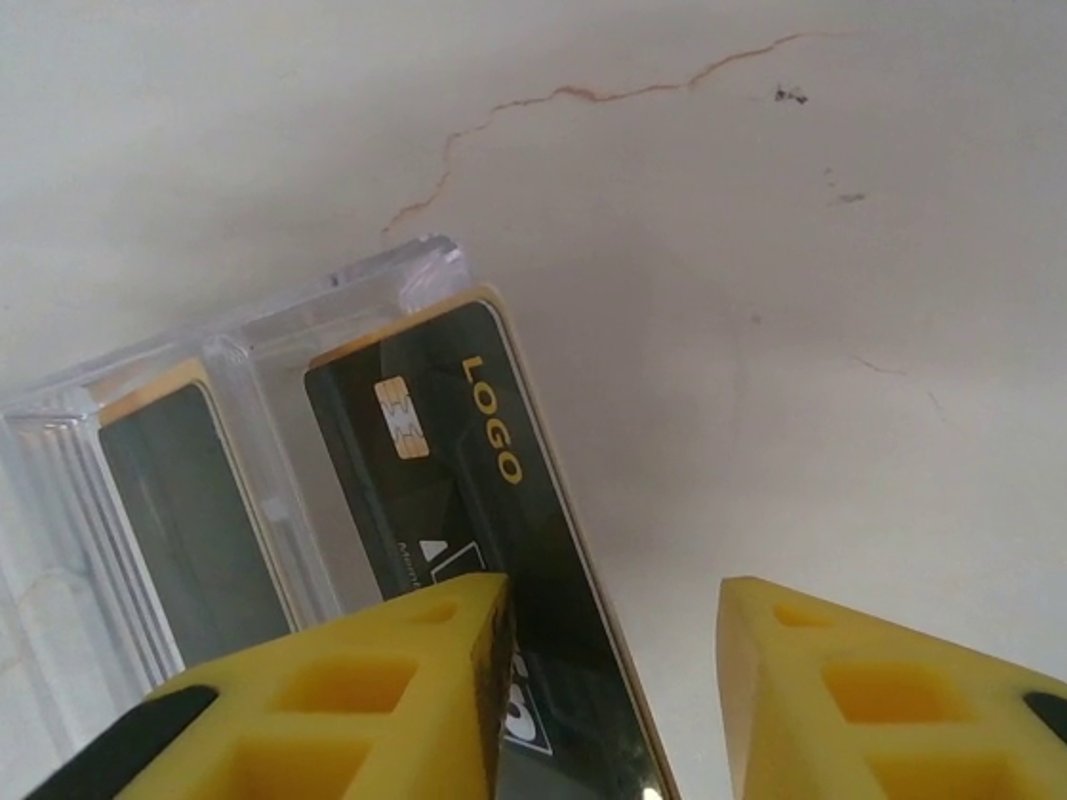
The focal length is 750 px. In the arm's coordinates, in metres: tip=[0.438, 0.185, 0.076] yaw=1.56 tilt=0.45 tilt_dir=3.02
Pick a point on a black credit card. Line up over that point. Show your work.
Black credit card: at (422, 404)
Going straight down, the gripper lands at: (615, 604)
Offset right in the picture ≈ -0.026 m
Offset up in the picture ≈ 0.025 m
Picture right, in the arm's axes = (cos(yaw), sin(yaw)) = (cos(1.56), sin(1.56)) = (0.011, 1.000)
Picture up, in the arm's axes = (-sin(yaw), cos(yaw)) = (-1.000, 0.011)
Move = offset right · picture right + offset up · picture up = -0.026 · (0.011, 1.000) + 0.025 · (-1.000, 0.011) = (-0.025, -0.026) m
Goal = tip + move = (0.438, 0.185) + (-0.025, -0.026) = (0.413, 0.159) m
Length of the move = √((-0.025)² + (-0.026)²) = 0.036 m
Lined up before moving (within 0.02 m)? 0.036 ≥ 0.02, so no
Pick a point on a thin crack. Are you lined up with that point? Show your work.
Thin crack: at (582, 94)
Going straight down, the gripper lands at: (615, 604)
Offset right in the picture ≈ -0.004 m
Offset up in the picture ≈ 0.082 m
Picture right, in the arm's axes = (cos(yaw), sin(yaw)) = (cos(1.56), sin(1.56)) = (0.011, 1.000)
Picture up, in the arm's axes = (-sin(yaw), cos(yaw)) = (-1.000, 0.011)
Move = offset right · picture right + offset up · picture up = -0.004 · (0.011, 1.000) + 0.082 · (-1.000, 0.011) = (-0.082, -0.003) m
Goal = tip + move = (0.438, 0.185) + (-0.082, -0.003) = (0.356, 0.182) m
Length of the move = √((-0.082)² + (-0.003)²) = 0.082 m
Lined up (within 0.02 m)? 0.082 ≥ 0.02, so no
